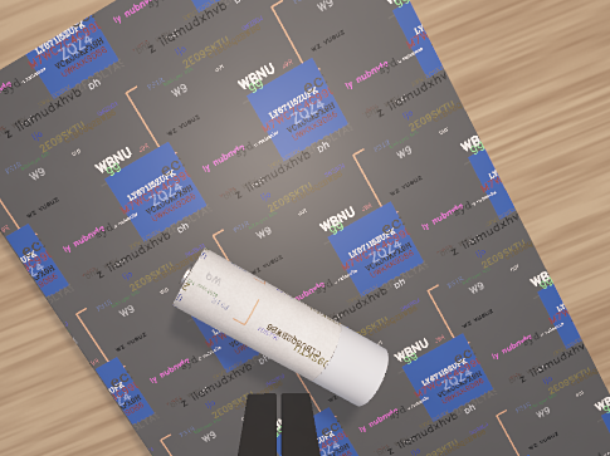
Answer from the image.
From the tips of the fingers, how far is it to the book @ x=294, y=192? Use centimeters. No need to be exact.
Roughly 7 centimeters.

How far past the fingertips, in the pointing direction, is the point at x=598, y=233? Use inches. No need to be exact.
Roughly 3 inches.

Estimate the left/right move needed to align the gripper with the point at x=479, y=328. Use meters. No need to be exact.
Right: 0.07 meters.

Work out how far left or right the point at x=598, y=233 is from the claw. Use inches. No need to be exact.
Right: 5 inches.

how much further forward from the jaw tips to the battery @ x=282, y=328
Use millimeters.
Roughly 34 millimeters.

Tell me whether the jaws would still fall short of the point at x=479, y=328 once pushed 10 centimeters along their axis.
No.

